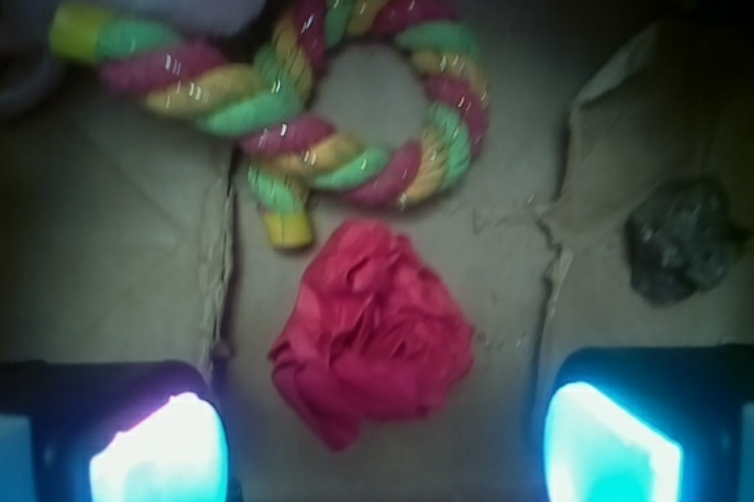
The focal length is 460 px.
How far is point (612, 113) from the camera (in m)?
0.139
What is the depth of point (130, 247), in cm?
13.4
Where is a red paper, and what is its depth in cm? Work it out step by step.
Location: (370, 330)
Edge pixels: (305, 273), (429, 413)
Span in pixels = √((429 − 305)² + (413 − 273)²) = 187 px
True span ≈ 4.6 cm
Depth = focal length × true span / span in pixels = 460 × 4.6 / 187 = 11.3 cm
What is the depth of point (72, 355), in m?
0.133
